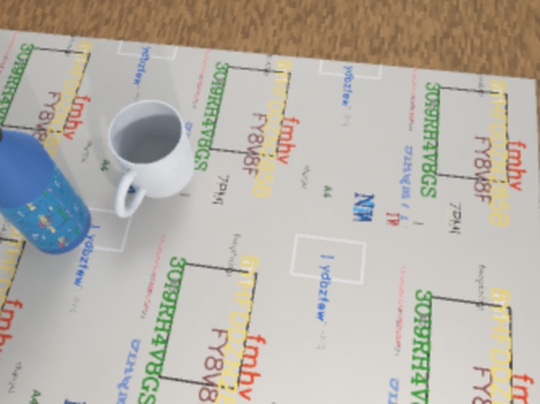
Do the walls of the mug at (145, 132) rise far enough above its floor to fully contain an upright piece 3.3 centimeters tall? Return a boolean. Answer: true
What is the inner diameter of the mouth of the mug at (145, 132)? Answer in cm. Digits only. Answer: 7.1
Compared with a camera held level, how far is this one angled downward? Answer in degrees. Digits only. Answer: 66
